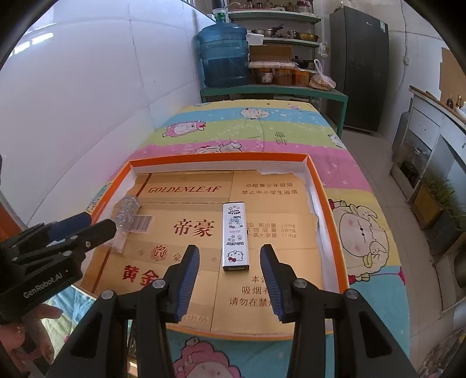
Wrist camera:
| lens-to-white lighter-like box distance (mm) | 164 |
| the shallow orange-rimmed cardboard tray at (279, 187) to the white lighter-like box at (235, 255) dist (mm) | 120 |
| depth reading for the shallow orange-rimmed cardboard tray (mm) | 238 |
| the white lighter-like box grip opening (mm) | 25 |
